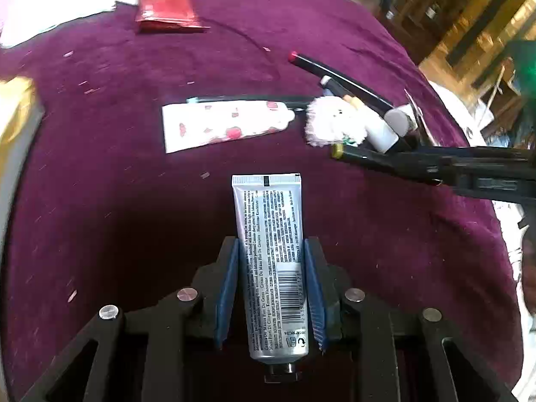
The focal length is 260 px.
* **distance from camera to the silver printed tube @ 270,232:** 12 cm
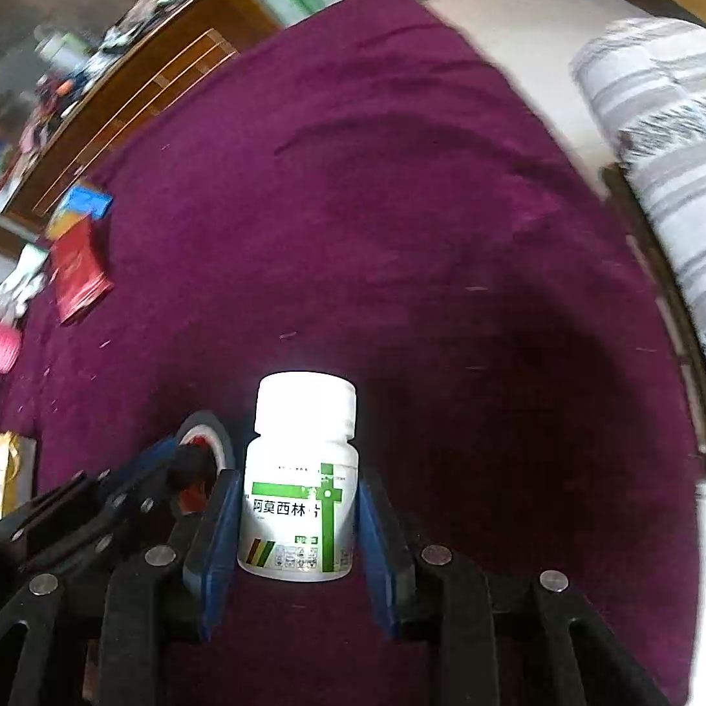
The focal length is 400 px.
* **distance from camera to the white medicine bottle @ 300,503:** 10 cm
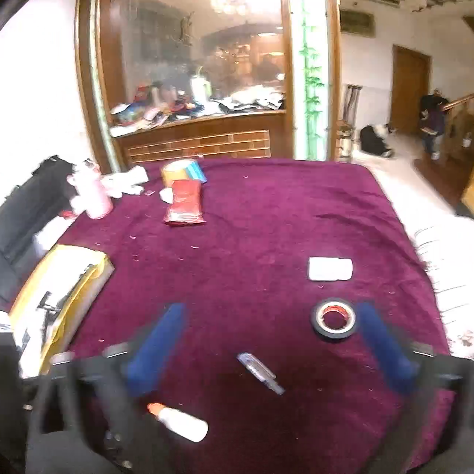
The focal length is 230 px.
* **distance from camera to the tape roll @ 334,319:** 27 cm
